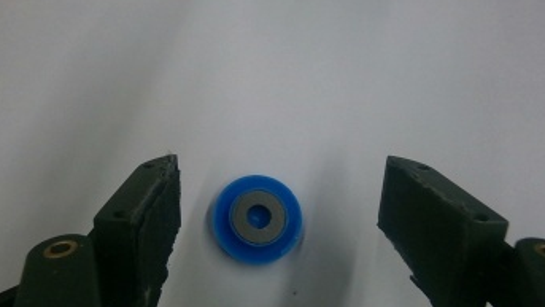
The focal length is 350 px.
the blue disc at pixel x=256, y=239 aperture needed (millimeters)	29
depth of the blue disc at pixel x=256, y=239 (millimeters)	111
